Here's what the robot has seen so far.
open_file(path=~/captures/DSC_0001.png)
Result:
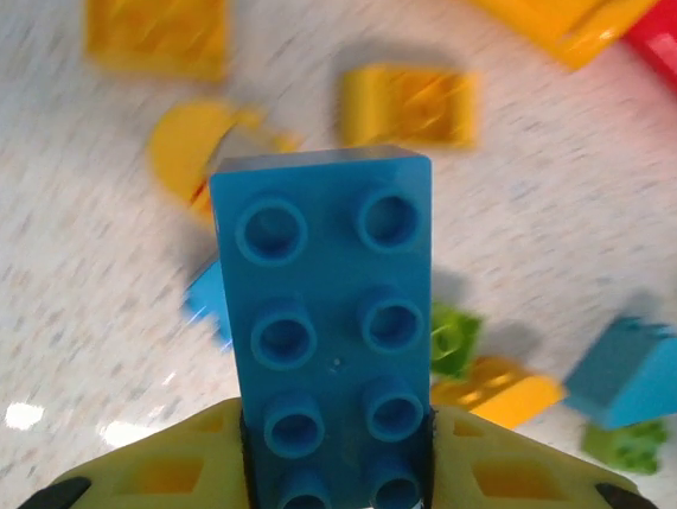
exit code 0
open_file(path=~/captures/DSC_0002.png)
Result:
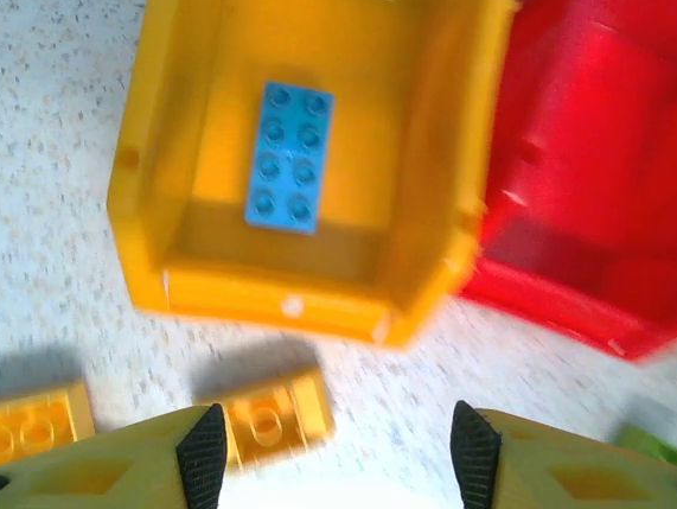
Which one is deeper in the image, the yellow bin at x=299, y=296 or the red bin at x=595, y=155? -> The red bin
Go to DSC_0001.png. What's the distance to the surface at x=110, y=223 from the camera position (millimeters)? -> Approx. 180 millimetres
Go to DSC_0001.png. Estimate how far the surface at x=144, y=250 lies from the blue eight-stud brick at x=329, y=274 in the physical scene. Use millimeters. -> Approx. 139 millimetres
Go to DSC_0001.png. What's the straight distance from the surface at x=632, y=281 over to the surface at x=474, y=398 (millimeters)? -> Approx. 123 millimetres
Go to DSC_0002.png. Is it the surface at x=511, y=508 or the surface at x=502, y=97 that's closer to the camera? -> The surface at x=511, y=508
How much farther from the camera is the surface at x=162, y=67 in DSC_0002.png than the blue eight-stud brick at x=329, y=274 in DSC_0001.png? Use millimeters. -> 76 millimetres
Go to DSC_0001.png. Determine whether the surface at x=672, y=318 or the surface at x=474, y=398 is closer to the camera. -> The surface at x=474, y=398
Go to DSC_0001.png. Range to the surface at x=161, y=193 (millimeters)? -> Approx. 184 millimetres
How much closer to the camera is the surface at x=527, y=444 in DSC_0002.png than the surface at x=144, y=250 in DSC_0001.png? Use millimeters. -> 113 millimetres
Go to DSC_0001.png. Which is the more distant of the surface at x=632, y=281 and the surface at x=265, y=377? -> The surface at x=632, y=281
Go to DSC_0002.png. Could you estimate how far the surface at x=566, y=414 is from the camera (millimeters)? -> Approx. 255 millimetres
